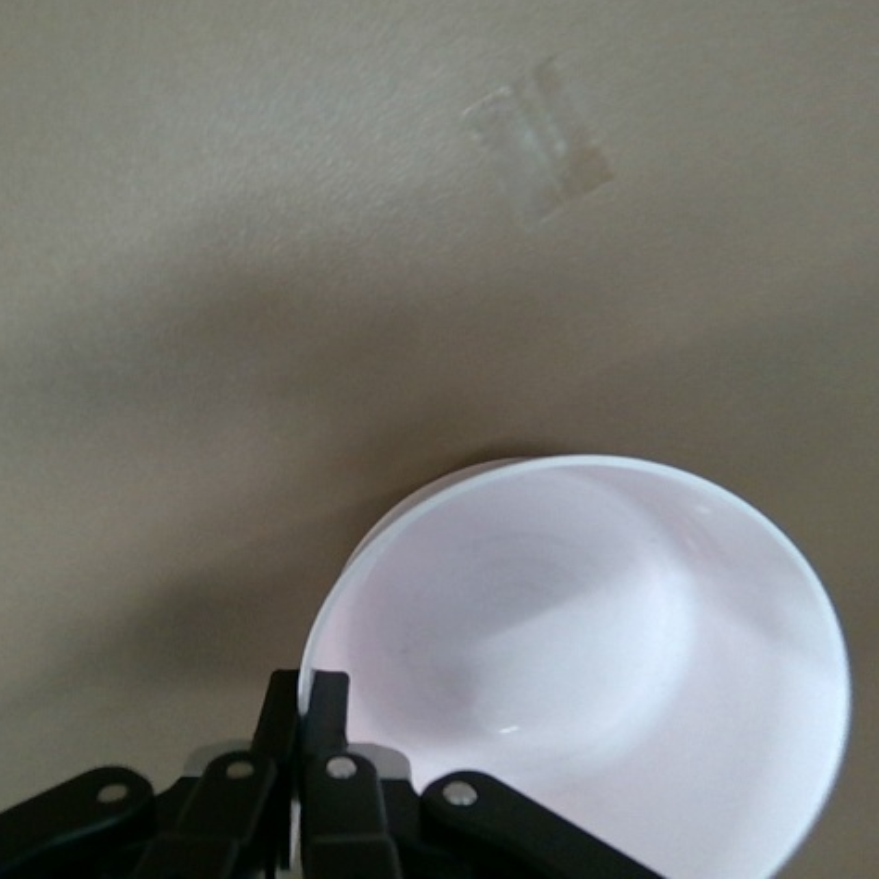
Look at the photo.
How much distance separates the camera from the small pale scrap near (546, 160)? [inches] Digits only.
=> 6.1
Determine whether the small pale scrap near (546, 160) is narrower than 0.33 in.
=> No
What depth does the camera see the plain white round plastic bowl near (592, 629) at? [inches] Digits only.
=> 7.3
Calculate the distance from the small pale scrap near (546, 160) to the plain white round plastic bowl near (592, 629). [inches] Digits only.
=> 4.5
